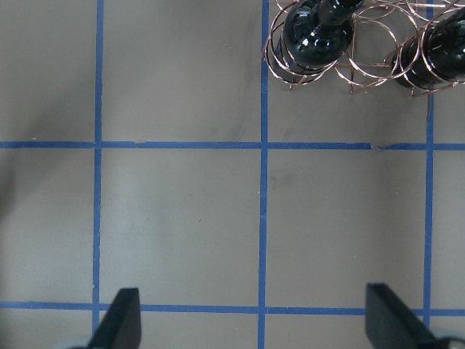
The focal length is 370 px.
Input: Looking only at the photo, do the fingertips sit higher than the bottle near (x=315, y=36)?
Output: No.
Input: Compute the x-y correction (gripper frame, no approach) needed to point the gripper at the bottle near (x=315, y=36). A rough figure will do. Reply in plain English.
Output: Move 8 centimeters to the right and 15 centimeters up.
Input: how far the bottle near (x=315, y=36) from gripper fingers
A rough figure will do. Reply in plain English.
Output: About 27 centimeters.
